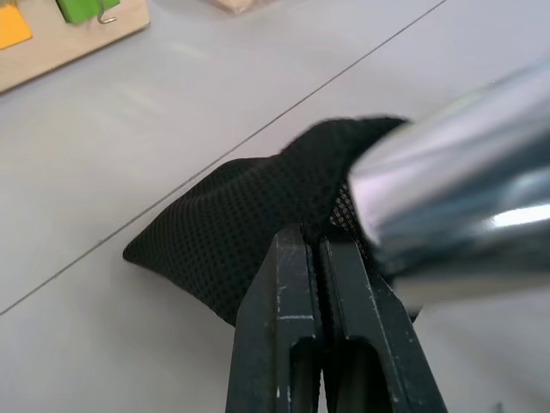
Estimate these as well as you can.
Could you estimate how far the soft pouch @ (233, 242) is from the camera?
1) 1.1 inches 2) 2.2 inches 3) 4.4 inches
3
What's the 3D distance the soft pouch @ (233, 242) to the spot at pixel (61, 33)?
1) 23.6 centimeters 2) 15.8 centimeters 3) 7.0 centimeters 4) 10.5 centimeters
1
